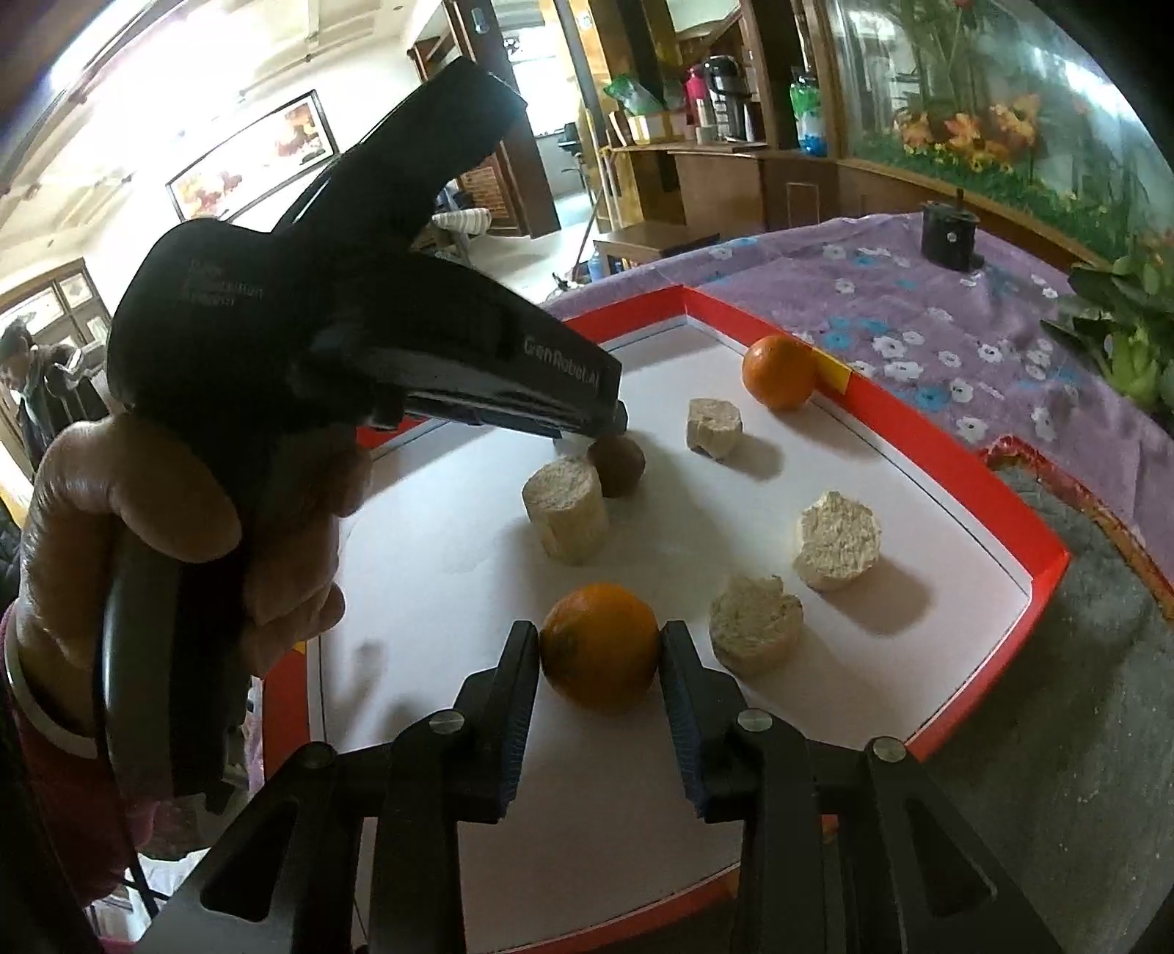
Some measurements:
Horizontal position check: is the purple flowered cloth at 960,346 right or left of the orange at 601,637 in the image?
Right.
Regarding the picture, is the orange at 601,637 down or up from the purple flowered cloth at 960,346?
Down.
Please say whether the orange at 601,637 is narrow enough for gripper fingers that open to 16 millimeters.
No.
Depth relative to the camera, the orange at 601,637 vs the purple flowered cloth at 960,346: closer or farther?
Closer.
